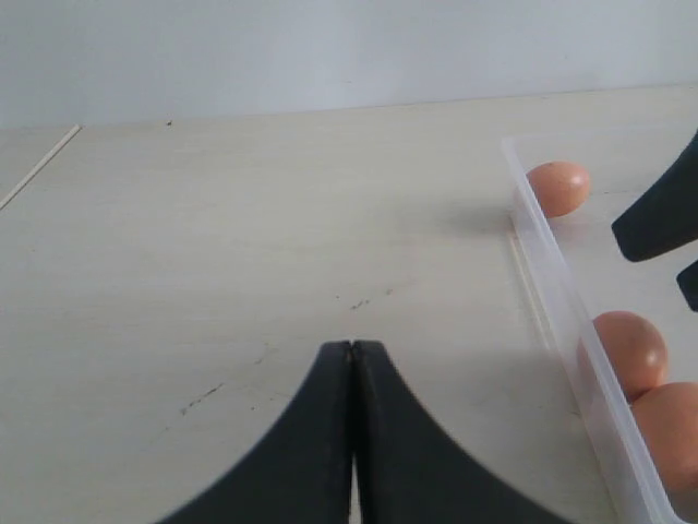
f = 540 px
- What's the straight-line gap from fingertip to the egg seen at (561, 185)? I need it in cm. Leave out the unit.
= 33.6
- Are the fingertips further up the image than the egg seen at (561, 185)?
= no
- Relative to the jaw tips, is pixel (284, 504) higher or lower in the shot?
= lower
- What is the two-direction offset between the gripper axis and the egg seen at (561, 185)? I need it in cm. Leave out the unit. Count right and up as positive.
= (16.0, -3.4)
